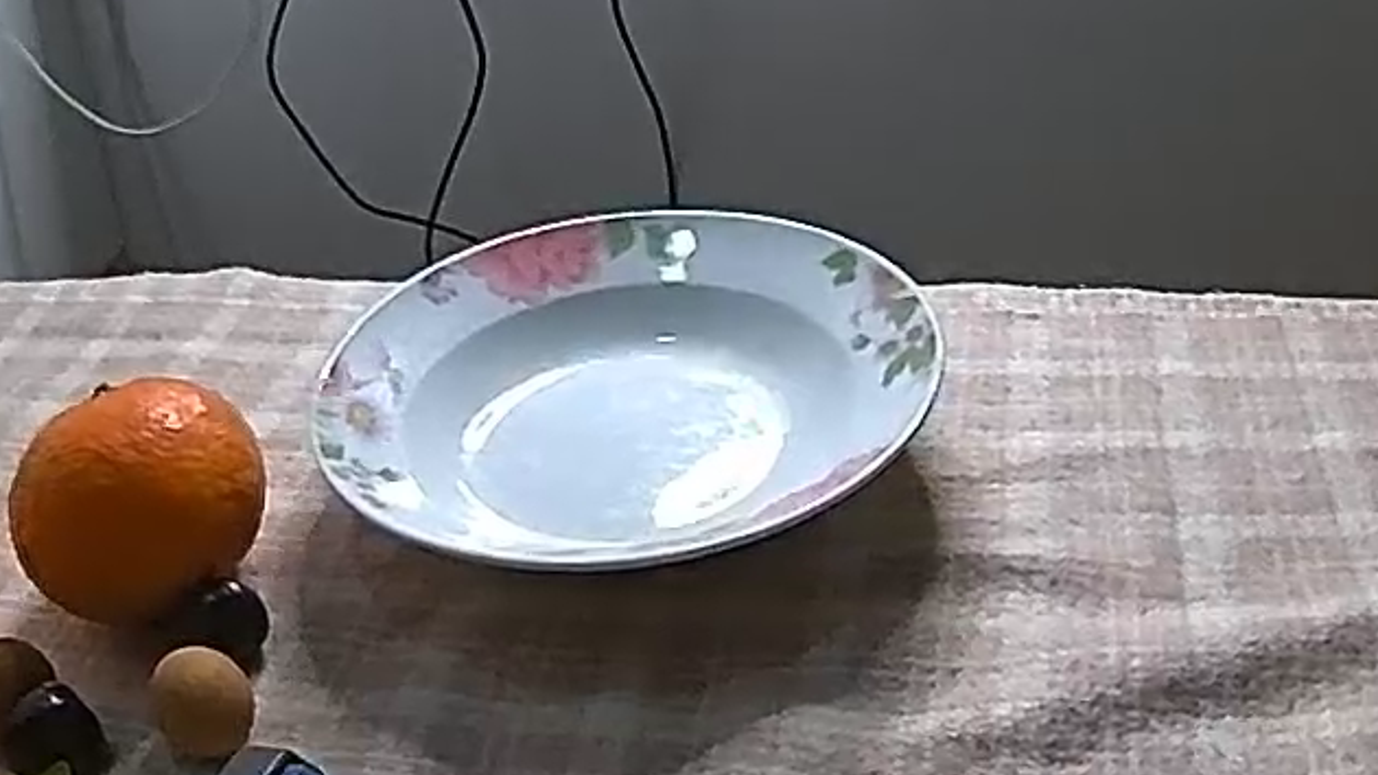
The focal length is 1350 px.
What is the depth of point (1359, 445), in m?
0.391
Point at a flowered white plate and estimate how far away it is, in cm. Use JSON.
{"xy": [655, 382], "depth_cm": 41.1}
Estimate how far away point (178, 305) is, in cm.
47.0
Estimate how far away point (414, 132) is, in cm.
73.5
